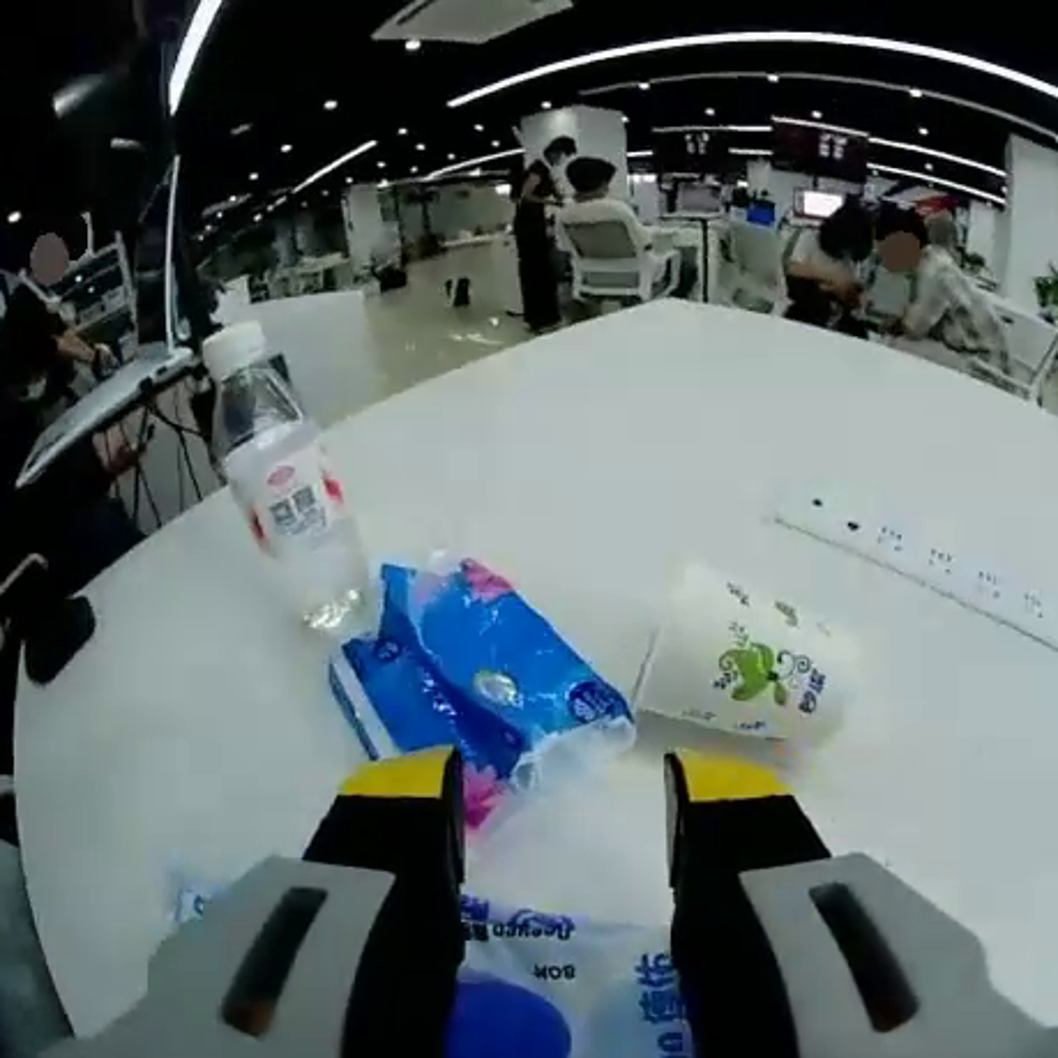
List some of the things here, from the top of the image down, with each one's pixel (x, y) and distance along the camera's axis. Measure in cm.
computer monitor: [692, 197]; 272.9 cm
computer monitor: [807, 201]; 209.9 cm
white office chair: [614, 257]; 229.8 cm
white office chair: [759, 282]; 205.5 cm
clear plastic bottle: [273, 459]; 20.2 cm
white paper cup: [727, 655]; 16.7 cm
blue white plastic package: [457, 658]; 19.8 cm

